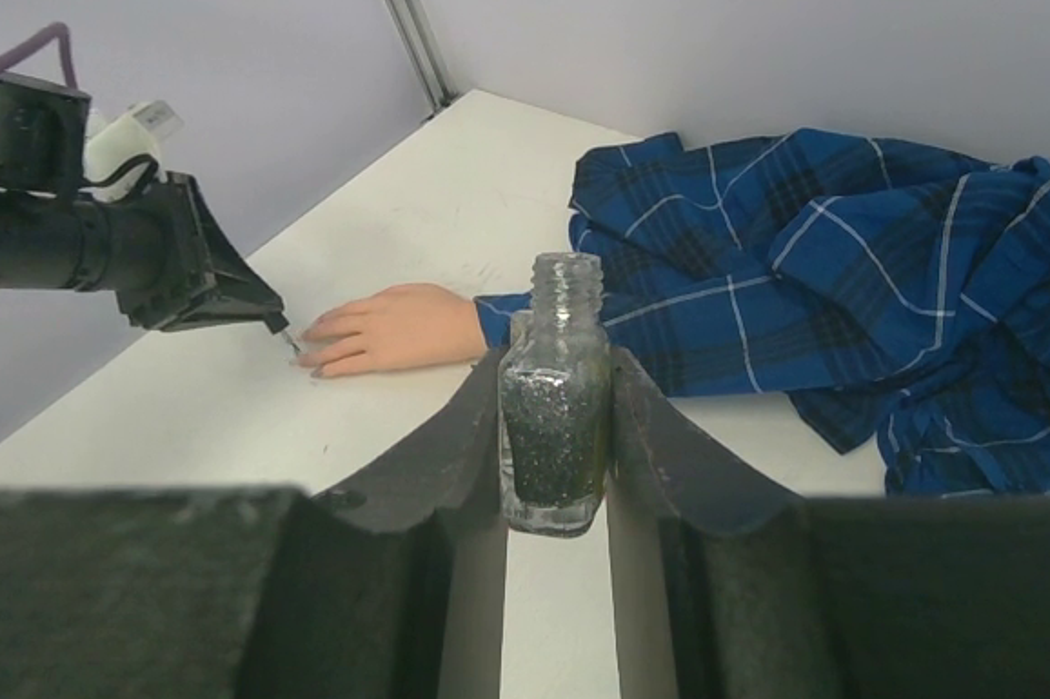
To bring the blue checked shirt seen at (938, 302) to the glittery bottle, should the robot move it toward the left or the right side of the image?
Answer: Left.
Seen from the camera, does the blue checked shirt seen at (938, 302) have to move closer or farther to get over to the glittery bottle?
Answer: Closer.
